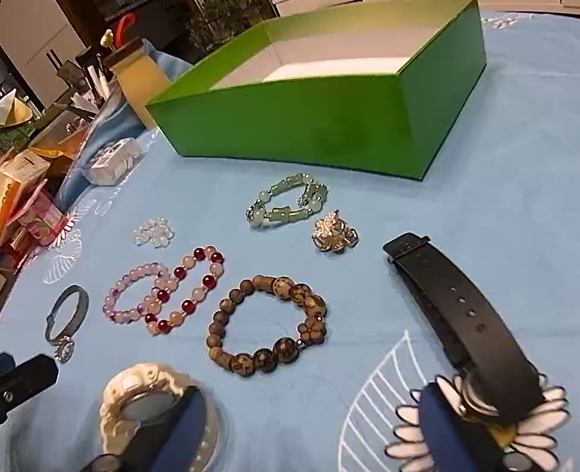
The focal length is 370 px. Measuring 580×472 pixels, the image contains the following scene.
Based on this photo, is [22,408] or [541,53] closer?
[22,408]

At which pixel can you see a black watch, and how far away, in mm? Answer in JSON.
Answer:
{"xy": [461, 324], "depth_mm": 118}

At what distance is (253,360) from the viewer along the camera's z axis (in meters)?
0.17

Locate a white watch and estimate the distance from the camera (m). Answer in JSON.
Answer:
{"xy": [143, 392], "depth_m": 0.149}

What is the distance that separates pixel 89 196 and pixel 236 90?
0.995 feet

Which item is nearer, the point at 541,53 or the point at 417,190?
the point at 417,190

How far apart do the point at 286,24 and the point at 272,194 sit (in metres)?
0.28

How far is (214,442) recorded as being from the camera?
5.66 inches

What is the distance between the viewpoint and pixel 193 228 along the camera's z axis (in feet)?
0.91

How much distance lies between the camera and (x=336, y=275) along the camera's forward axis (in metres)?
0.19

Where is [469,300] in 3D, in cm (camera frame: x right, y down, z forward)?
(6.6, 2.2, 12.2)

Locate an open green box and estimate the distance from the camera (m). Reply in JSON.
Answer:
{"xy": [318, 119], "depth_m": 0.230}

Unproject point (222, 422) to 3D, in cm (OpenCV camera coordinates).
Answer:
(-3.4, 8.9, 15.9)

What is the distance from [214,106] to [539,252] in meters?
0.25

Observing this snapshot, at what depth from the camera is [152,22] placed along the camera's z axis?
9.596 ft

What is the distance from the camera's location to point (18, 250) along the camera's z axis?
0.45 m

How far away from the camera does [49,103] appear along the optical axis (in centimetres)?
250.1

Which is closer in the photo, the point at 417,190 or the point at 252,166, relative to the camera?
the point at 417,190

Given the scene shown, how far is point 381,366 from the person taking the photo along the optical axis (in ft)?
0.49

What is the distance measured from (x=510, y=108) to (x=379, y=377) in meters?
0.23
